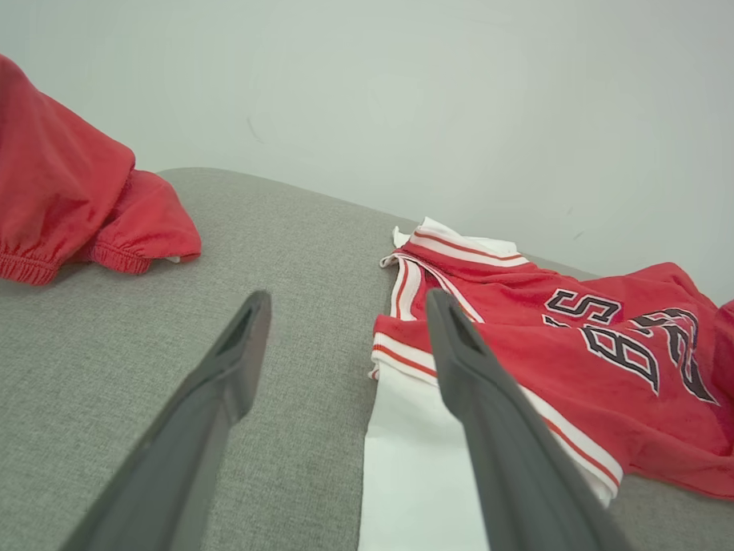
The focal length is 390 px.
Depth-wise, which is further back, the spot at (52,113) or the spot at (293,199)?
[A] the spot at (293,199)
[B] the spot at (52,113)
[A] the spot at (293,199)
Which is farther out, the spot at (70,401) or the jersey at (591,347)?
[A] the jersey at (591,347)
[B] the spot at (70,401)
[A] the jersey at (591,347)
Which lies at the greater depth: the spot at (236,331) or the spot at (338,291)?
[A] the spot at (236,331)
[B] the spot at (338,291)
[B] the spot at (338,291)
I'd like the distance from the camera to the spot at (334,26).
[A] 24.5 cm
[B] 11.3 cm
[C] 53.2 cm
[C] 53.2 cm
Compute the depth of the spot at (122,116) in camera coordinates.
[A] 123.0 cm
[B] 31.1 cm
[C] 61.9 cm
[C] 61.9 cm
